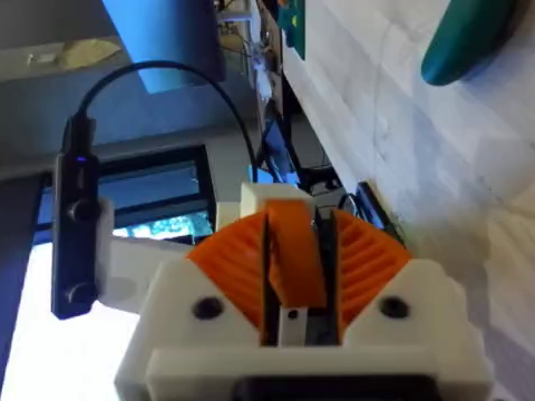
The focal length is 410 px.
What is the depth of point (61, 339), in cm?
242.9
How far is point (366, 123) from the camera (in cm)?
47.2
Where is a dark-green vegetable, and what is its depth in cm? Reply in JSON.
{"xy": [478, 40], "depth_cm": 23.3}
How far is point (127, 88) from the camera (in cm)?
345.4
